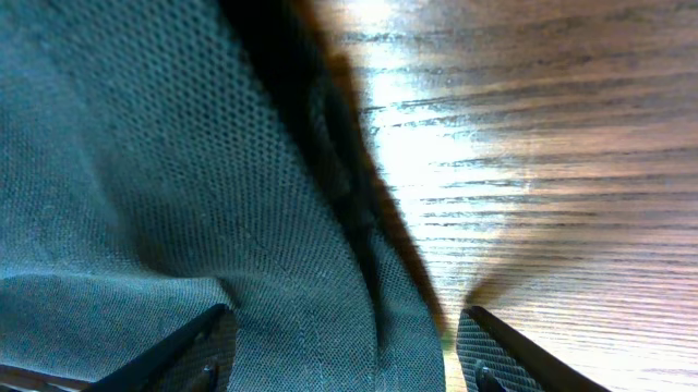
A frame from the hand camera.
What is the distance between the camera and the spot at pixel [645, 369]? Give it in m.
I'd estimate 0.104 m.

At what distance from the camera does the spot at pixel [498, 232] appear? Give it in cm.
Roughly 7.4 cm from the viewpoint.

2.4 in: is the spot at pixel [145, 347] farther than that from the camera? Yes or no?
yes

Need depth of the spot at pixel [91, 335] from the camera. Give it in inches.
The camera is 5.0 in from the spot at pixel [91, 335].

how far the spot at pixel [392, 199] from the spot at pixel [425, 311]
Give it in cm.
About 4.1 cm apart.

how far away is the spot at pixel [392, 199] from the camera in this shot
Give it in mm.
Its depth is about 74 mm.

